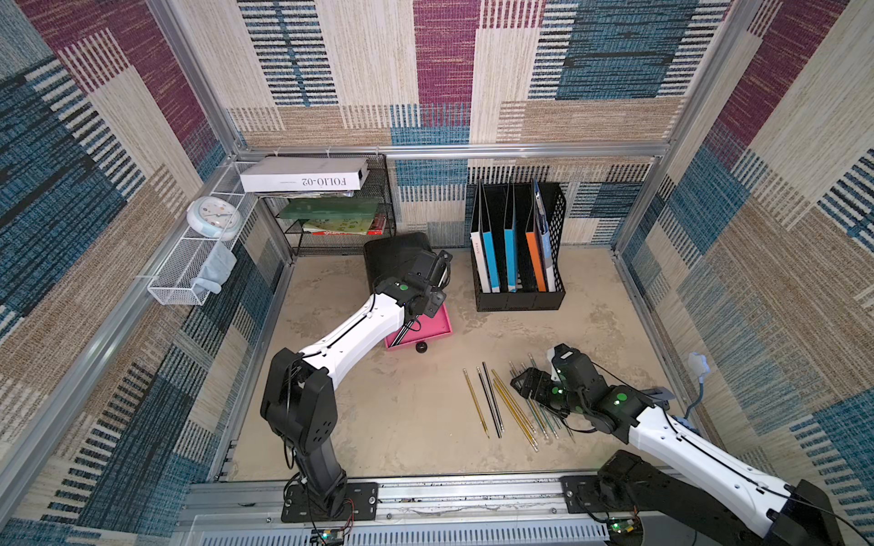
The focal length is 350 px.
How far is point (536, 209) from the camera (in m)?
0.904
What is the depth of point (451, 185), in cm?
107.6
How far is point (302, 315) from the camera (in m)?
1.069
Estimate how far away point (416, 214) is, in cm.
115.7
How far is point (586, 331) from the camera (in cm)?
102.4
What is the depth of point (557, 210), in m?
1.036
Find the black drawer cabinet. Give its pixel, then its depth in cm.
(383, 265), 97.5 cm
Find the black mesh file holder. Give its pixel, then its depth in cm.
(553, 194), 105.2 cm
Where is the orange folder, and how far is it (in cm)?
(531, 236), 87.2 cm
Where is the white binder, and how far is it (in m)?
(478, 249), 0.882 m
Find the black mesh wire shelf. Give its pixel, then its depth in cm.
(309, 223), 101.6 cm
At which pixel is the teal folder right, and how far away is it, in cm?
(510, 233), 85.3 cm
